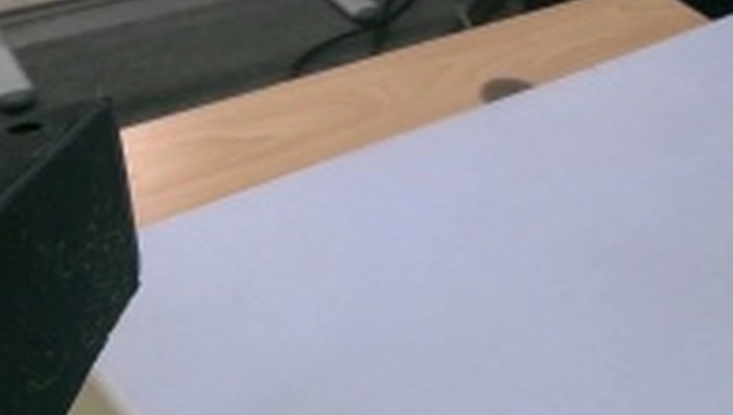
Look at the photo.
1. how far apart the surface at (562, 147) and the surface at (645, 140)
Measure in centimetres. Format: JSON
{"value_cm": 6.1}
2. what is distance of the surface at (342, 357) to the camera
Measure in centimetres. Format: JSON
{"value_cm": 35.8}
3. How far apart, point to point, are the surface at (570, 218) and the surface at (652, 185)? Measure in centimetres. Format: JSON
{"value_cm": 6.9}
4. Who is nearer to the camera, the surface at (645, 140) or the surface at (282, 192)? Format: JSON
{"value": "surface at (282, 192)"}
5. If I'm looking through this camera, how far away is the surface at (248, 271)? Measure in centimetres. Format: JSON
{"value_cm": 38.9}
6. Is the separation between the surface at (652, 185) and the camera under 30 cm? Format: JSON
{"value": false}
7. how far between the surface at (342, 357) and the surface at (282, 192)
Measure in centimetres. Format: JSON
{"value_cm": 11.1}
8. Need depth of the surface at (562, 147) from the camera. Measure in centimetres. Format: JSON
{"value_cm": 49.1}
